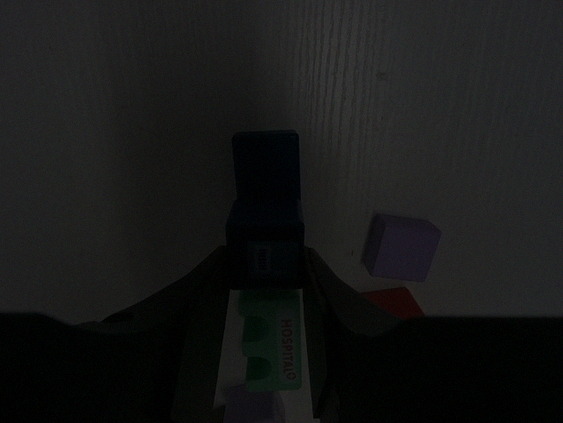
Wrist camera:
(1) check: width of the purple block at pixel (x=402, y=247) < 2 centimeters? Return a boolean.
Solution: false
